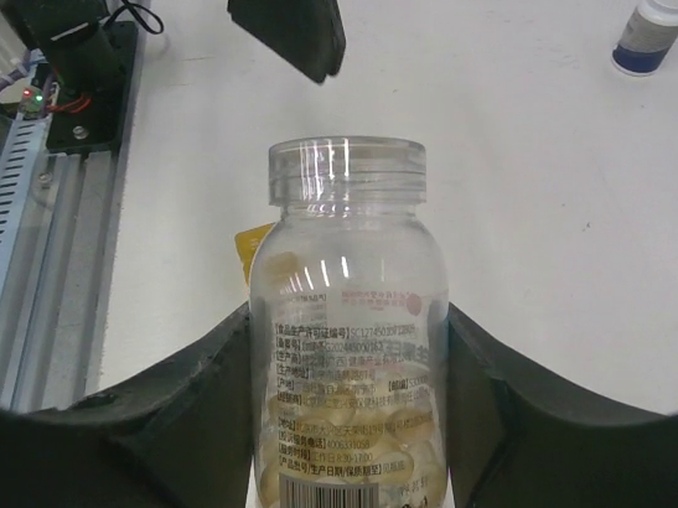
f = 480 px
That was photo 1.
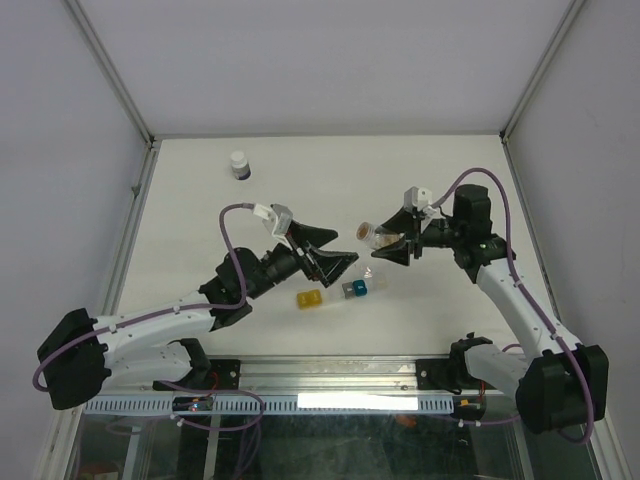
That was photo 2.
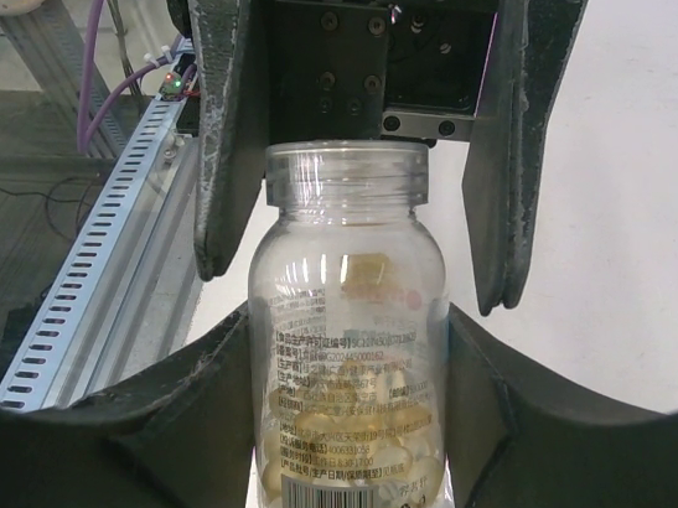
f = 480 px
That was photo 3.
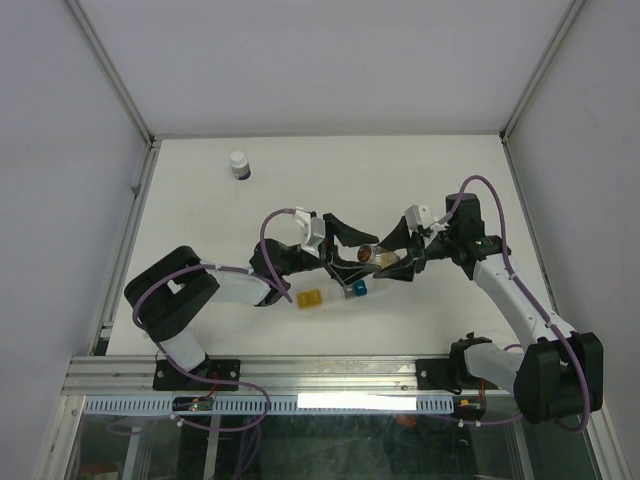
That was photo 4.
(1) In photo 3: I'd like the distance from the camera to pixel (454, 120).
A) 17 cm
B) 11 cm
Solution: A
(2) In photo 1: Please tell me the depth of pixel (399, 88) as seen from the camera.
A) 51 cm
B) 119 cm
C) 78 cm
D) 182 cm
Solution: A
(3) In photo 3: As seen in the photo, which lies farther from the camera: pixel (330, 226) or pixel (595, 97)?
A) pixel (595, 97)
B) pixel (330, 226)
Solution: A
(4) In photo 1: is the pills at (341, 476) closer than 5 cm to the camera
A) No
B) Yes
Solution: A
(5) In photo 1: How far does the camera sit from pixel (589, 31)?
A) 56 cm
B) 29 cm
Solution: A
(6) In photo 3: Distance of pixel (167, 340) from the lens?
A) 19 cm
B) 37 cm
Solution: B
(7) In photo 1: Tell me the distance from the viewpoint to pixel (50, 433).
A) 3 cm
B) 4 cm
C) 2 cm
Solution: B
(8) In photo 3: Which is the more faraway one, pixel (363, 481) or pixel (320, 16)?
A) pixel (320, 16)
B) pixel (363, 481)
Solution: A
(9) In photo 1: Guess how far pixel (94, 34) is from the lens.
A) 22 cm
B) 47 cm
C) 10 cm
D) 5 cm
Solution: B
